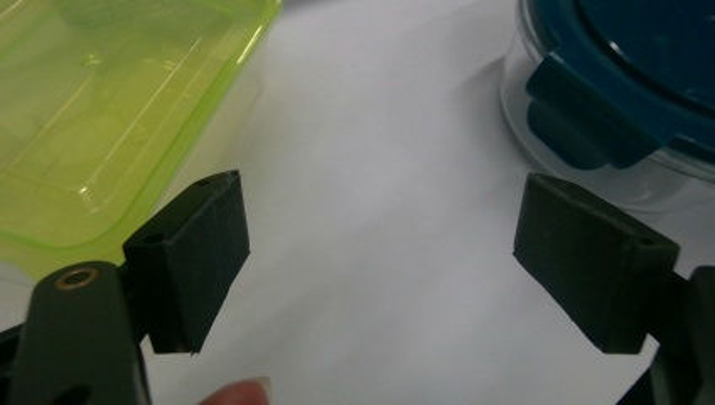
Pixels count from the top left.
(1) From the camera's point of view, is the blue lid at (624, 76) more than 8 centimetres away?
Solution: yes
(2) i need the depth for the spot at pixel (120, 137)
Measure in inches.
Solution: I'd estimate 6.9 inches.
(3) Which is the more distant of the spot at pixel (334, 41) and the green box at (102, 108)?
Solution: Farther: the spot at pixel (334, 41)
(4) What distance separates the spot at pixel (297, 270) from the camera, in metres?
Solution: It's 0.155 metres away.
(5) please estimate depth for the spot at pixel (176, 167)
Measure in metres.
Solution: Around 0.123 metres.
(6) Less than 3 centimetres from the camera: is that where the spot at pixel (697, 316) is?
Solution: no
